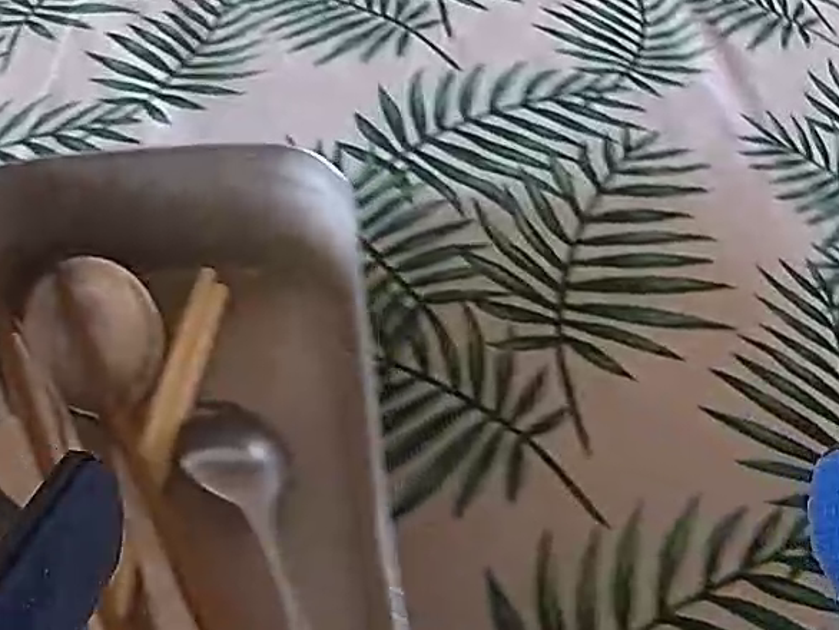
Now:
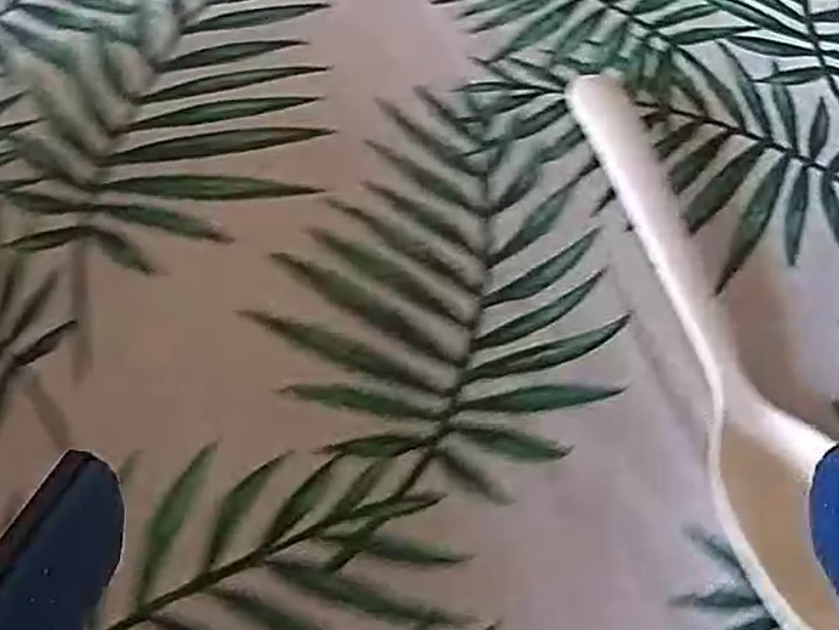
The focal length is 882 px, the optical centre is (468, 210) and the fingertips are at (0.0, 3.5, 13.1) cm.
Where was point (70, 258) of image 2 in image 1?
[553, 359]
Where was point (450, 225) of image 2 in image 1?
[823, 359]
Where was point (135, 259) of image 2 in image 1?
[609, 365]
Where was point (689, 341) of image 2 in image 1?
out of view
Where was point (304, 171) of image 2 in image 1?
[718, 312]
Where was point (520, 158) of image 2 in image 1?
out of view
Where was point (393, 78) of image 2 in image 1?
[762, 251]
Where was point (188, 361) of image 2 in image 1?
[668, 441]
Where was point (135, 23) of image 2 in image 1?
[557, 179]
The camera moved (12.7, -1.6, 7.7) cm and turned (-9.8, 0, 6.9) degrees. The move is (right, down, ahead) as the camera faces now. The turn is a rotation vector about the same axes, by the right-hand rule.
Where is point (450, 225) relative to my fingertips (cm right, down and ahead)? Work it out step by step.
Same point in image 1: (823, 359)
Lens distortion: too large to triangulate
Depth by eye ≈ 20.8 cm
Right of the camera = (x − centre x) × depth ÷ focal length = (450 − 468) × 20.8 ÷ 882 = -0.4 cm
Down from the camera = (y − centre y) × depth ÷ focal length = (225 − 210) × 20.8 ÷ 882 = 0.4 cm
Offset = (right, down, depth) − fingertips = (-0.4, 0.4, 20.8) − (0.0, 3.5, 13.1) = (-0.4, -3.1, 7.7) cm
Between the fingers? no
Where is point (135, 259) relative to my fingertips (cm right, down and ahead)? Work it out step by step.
Same point in image 1: (609, 365)
Lens distortion: large, but it mostly cancels out here
Corrected for the turn = (609, 365) rotated by (9.8, 0, -6.9) degrees = (615, 195)
Shift in x = 615 − 135 = 480 px
Pixels from centre = 615 − 468 = 147 px
Depth = (focal length × move right − pixels from centre × move ahead) ÷ shift = (882 × 12.7 − 147 × 7.7) ÷ 480 = (11201.4 − 1131.9) ÷ 480 = 10069.5 ÷ 480 = 21.0 cm
Right of the camera ≈ -8.4 cm
Down from the camera ≈ 1.2 cm
Offset = (right, down, depth) − fingertips = (-8.4, 1.2, 21.0) − (0.0, 3.5, 13.1) = (-8.4, -2.3, 7.9) cm
Between the fingers? no
